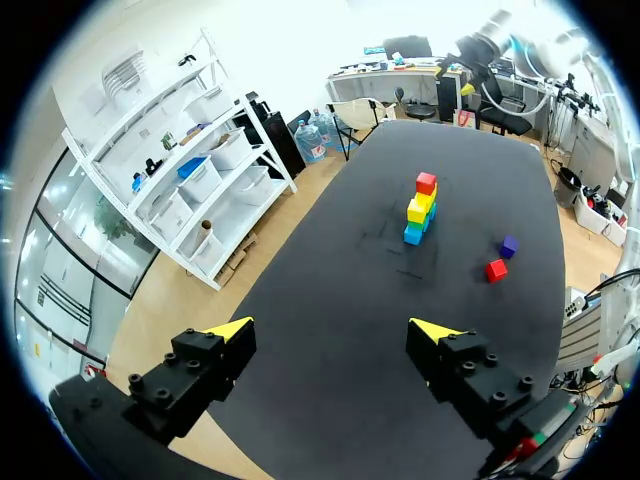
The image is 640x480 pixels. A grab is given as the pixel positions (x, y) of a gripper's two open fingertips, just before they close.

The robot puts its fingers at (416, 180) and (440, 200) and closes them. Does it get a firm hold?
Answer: Yes

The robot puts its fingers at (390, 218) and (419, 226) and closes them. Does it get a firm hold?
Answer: No

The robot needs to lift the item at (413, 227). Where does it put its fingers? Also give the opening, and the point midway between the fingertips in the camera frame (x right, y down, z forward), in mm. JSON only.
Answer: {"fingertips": [[406, 189], [440, 203]], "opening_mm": 77, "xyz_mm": [180, -94, 371]}

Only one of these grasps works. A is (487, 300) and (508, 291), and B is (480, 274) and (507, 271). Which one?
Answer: B

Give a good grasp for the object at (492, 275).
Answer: [[480, 279], [510, 272]]

